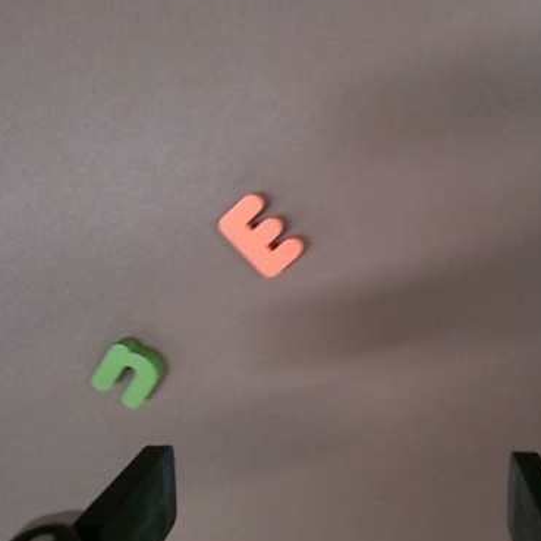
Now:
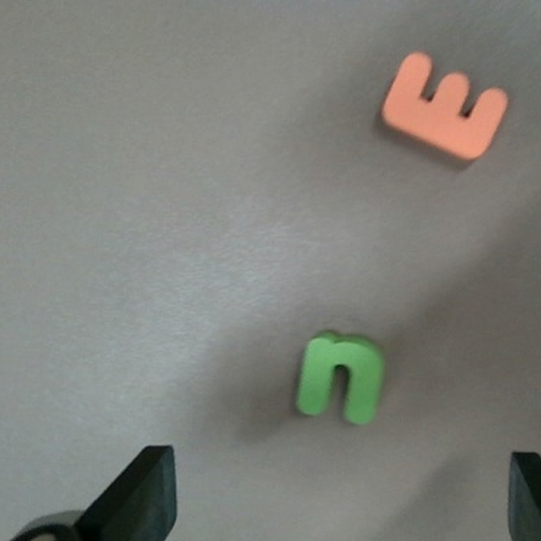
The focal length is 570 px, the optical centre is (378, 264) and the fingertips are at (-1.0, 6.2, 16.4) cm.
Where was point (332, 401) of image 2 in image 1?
[116, 388]
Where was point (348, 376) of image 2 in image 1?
[133, 375]
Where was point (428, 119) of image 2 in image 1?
[248, 240]
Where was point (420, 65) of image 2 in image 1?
[254, 202]
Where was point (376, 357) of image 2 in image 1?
[154, 369]
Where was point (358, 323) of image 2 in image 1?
[154, 341]
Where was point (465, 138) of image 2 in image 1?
[267, 262]
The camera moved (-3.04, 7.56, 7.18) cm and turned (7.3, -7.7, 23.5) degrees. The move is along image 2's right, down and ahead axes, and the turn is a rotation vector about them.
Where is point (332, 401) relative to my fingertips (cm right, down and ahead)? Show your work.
Match in image 1: (116, 388)
Lens distortion: small
Corrected for the turn = (116, 388) rotated by (-7.3, 7.7, -23.5) degrees = (277, 538)
Disparity in y = 538 − 401 = 137 px
Pixels from centre = 538 − 264 = 274 px
Depth = (focal length × move down − pixels from centre × move ahead) / disparity = (570 × 7.56 − 274 × 7.18) / 137 = (4309.2 − 1967.32) / 137 = 2341.88 / 137 = 17.1 cm
Right of the camera = (x − centre x) × depth / focal length = (332 − 378) × 17.1 / 570 = -1.4 cm
Down from the camera = (y − centre y) × depth / focal length = (401 − 264) × 17.1 / 570 = 4.1 cm
From the fingertips = (right, down, depth) − fingertips = (-1.4, 4.1, 17.1) − (-1.0, 6.2, 16.4) = (-0.4, -2.1, 0.7) cm
Between the fingers? no
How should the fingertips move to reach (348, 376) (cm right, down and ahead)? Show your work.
Match in image 1: (133, 375)
Lens distortion: small
Corrected for the turn = (133, 375) rotated by (-7.3, 7.7, -23.5) degrees = (287, 519)
Disparity in y = 519 − 376 = 143 px
Pixels from centre = 519 − 264 = 255 px
Depth = (focal length × move down − pixels from centre × move ahead) / disparity = (570 × 7.56 − 255 × 7.18) / 143 = (4309.2 − 1830.9) / 143 = 2478.3 / 143 = 17.3 cm
Right of the camera = (x − centre x) × depth / focal length = (348 − 378) × 17.3 / 570 = -0.9 cm
Down from the camera = (y − centre y) × depth / focal length = (376 − 264) × 17.3 / 570 = 3.4 cm
From the fingertips = (right, down, depth) − fingertips = (-0.9, 3.4, 17.3) − (-1.0, 6.2, 16.4) = (0.1, -2.8, 0.9) cm
Between the fingers? no
